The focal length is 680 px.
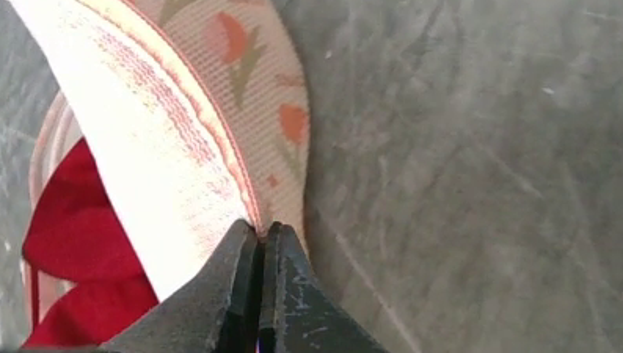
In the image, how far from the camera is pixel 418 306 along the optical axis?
0.277m

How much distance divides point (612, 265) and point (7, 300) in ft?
1.299

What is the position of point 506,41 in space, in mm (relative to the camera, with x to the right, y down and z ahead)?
(80, -56, 280)

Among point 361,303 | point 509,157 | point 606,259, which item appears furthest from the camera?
point 361,303

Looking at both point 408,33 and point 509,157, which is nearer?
point 509,157

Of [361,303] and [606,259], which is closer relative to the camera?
[606,259]

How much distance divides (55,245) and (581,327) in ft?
0.856

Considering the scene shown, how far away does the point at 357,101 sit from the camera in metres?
0.321

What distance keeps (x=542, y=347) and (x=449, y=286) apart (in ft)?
0.138

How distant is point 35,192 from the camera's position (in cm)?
43.6

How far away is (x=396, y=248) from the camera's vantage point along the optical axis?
0.950 feet

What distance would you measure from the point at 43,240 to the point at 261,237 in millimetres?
270

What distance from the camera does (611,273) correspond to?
0.772 feet

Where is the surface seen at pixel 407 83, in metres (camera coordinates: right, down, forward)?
(0.043, -0.042, 0.306)

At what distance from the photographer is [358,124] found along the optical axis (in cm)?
31.7

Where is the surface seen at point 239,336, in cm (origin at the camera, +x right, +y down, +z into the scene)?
(-0.9, 2.0, 8.4)

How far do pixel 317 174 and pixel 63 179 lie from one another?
15.4 cm

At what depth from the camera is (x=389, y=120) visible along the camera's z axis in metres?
0.307

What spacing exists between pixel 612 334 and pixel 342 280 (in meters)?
0.113

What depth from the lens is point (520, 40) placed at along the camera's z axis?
0.907 feet

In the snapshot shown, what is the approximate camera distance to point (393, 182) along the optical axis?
298 millimetres

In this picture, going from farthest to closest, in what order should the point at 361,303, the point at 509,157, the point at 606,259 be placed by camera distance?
the point at 361,303, the point at 509,157, the point at 606,259
